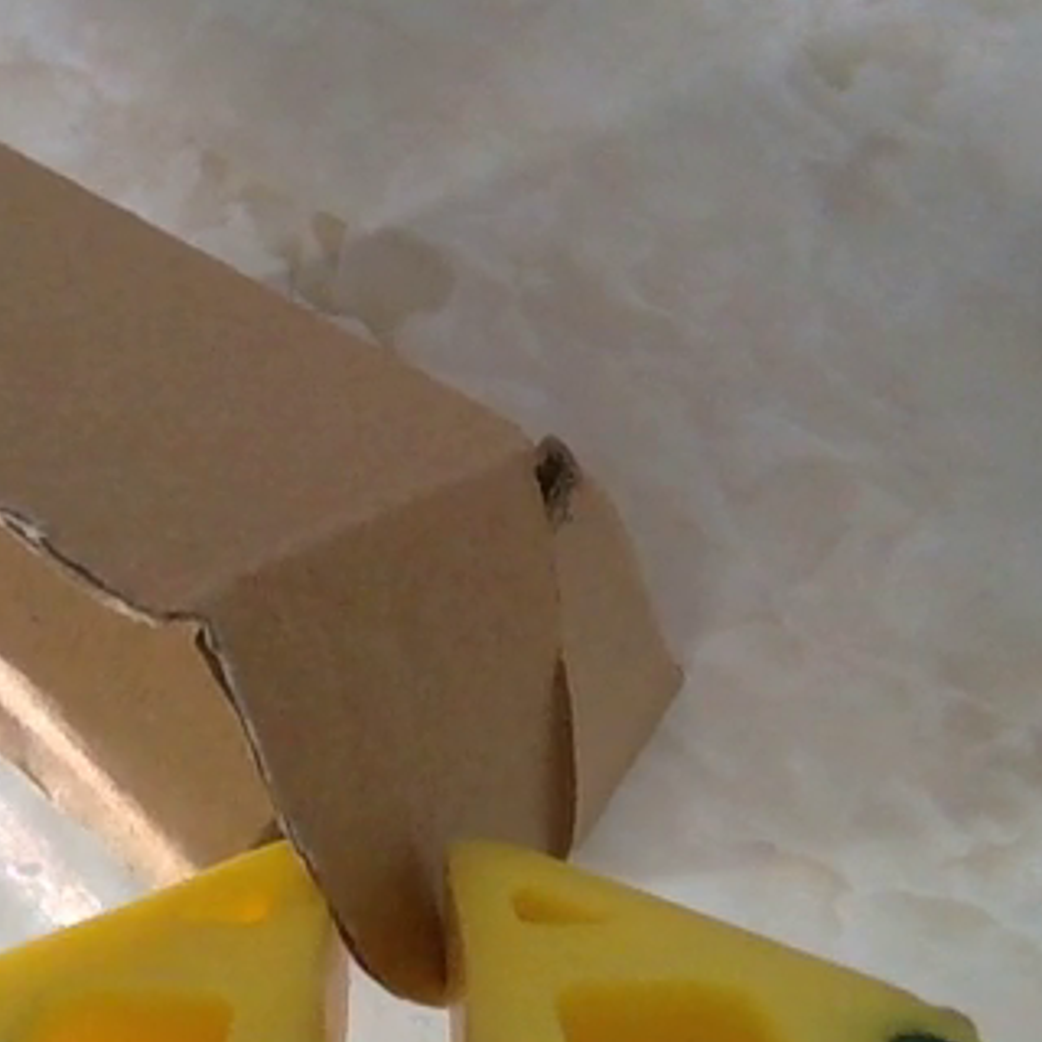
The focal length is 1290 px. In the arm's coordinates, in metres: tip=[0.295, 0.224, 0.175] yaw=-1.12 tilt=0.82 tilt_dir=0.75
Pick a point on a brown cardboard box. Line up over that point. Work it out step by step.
Brown cardboard box: pixel (219, 568)
Spot straight below the gripper: (400, 904)
Offset right in the image ≈ -0.004 m
Offset up in the image ≈ 0.020 m
Image right, in the arm's axes = (cos(yaw), sin(yaw)) = (cos(-1.12), sin(-1.12)) = (0.436, -0.900)
Image up, in the arm's axes = (-sin(yaw), cos(yaw)) = (0.900, 0.436)
Move = offset right × image right + offset up × image up = -0.004 × (0.436, -0.900) + 0.020 × (0.900, 0.436) = (0.016, 0.012) m
Target = tip + move = (0.295, 0.224) + (0.016, 0.012) = (0.311, 0.236) m
Length of the move = √(0.016² + 0.012²) = 0.02000 m
Lined up already (within 0.02 m)? 0.02000 ≥ 0.02, so no
